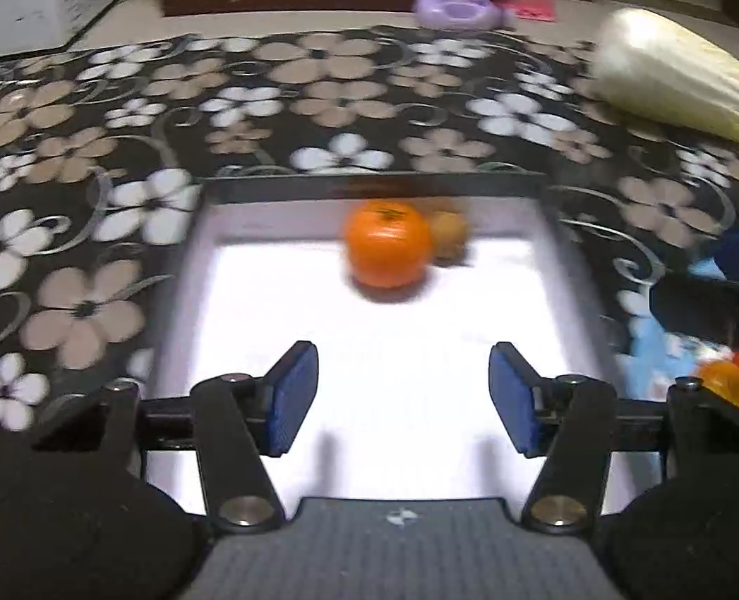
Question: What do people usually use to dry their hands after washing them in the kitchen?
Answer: A towel

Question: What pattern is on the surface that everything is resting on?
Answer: Flowers on a dark background

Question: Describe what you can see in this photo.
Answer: A gripper with two dark fingers and blue pads reaches over a shallow tray holding an orange fruit and a smaller brown, round object. The tray sits on a dark floral covering. A long, pale vegetable-like object lies at the upper right, and a few other items are partly visible around the edges.

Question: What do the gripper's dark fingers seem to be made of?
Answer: Mostly black plastic, with metal fasteners

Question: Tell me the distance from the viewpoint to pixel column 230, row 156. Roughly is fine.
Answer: 331 mm

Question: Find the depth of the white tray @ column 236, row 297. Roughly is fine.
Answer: 255 mm

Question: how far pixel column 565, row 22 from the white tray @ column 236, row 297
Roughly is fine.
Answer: 1870 mm

